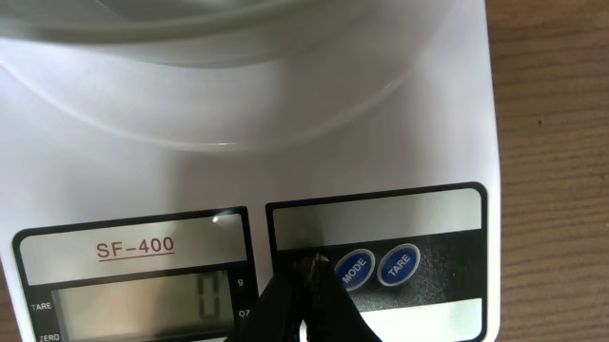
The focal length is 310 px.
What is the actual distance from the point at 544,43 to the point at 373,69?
0.256 feet

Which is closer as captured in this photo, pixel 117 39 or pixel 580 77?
pixel 117 39

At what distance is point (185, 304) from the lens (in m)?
0.095

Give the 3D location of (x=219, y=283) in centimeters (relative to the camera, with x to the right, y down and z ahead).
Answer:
(-2.7, 3.5, 9.5)

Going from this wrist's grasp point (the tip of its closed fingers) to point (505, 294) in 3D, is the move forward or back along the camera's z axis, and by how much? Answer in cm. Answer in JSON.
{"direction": "forward", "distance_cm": 2.2}

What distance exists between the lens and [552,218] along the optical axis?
118 mm

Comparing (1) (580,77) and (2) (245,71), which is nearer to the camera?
(2) (245,71)

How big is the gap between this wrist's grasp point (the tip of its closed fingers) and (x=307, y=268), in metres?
0.005

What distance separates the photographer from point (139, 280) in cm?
9.3

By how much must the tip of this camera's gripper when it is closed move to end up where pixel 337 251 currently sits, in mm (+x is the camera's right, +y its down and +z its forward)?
(10, -9, 0)

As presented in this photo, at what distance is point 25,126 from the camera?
0.284 ft

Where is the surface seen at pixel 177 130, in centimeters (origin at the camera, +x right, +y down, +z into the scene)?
(-3.7, -1.2, 8.8)

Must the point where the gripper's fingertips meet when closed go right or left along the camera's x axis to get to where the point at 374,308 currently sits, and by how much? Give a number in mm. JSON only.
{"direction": "right", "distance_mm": 23}

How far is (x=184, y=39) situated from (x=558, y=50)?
13.6cm

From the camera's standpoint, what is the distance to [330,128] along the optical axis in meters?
0.091

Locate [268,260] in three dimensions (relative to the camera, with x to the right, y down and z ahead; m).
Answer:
(-0.012, 0.027, 0.095)

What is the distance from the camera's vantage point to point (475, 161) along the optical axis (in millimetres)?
95

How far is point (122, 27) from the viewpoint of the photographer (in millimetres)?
91

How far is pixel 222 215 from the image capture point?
0.302 ft

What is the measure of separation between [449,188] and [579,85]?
76 millimetres

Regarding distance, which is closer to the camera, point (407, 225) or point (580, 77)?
point (407, 225)

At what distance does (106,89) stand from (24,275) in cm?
6.0

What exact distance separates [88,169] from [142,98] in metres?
0.026

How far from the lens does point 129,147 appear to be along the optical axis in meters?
0.088

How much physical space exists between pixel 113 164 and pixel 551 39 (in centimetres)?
16.0
